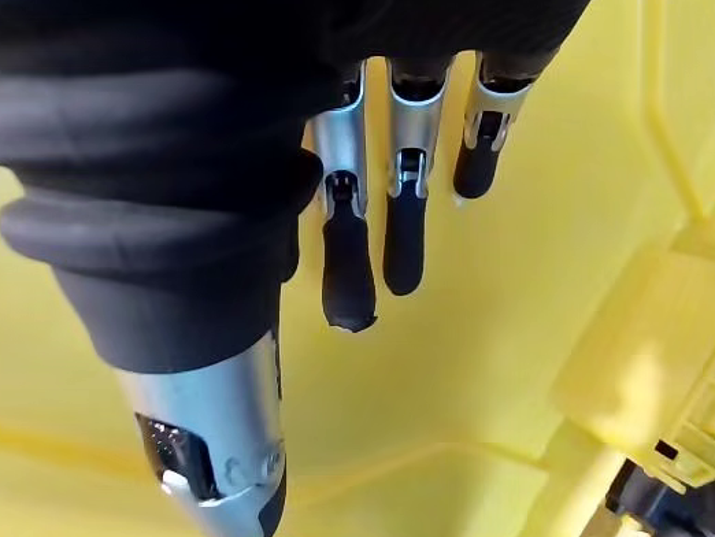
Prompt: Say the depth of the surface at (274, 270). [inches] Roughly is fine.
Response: Roughly 2 inches.

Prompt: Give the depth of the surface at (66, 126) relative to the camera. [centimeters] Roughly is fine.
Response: 4 centimeters.

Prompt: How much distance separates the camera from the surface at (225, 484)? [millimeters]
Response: Roughly 66 millimeters from the viewpoint.

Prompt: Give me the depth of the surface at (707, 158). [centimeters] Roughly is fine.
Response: Estimated at 18 centimeters.

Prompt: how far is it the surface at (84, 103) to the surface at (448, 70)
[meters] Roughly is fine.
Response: 0.09 meters

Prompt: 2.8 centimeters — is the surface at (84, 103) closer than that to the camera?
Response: no

